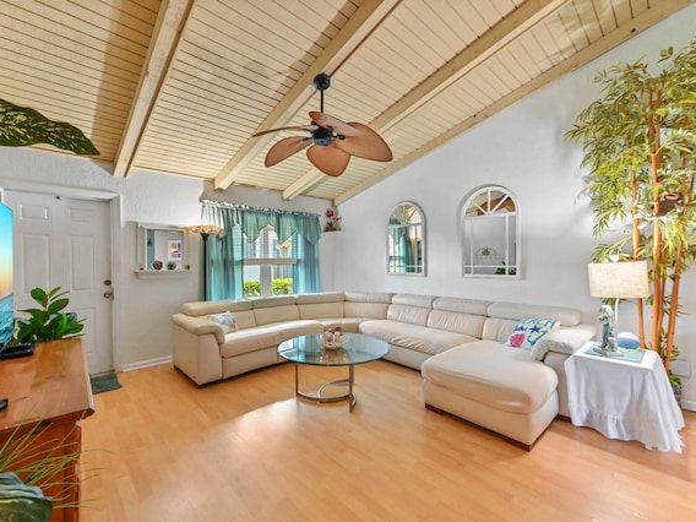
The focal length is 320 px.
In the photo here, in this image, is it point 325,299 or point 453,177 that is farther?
point 325,299

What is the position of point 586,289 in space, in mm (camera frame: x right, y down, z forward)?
(2336, 282, 3117)

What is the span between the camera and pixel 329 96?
3098mm

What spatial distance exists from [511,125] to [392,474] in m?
3.61

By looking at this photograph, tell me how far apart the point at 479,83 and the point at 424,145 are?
1075 mm

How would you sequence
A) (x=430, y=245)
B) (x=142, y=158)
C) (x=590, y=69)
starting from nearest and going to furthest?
(x=590, y=69)
(x=142, y=158)
(x=430, y=245)

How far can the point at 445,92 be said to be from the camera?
3.37 m

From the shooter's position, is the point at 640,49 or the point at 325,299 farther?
the point at 325,299

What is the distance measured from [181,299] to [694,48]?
5494 millimetres

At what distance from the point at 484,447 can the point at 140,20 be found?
371cm

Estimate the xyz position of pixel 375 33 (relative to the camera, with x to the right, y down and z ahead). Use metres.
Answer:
(0.22, -1.81, 2.51)

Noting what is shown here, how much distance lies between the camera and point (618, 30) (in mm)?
2804

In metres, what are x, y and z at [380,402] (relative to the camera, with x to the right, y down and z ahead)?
(0.29, 1.27, 2.84)

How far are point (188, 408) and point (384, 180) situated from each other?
12.8ft

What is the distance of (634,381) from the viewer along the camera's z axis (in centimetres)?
208

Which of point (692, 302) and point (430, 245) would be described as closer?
point (692, 302)

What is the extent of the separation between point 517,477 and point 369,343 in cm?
159

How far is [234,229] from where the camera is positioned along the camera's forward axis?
14.8 ft

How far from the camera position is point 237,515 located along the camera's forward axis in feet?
5.29

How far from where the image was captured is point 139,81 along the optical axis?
2533 mm

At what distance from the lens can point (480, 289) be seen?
3.90 m

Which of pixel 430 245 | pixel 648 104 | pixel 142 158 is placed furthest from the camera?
pixel 430 245

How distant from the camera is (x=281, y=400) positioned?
2.89m
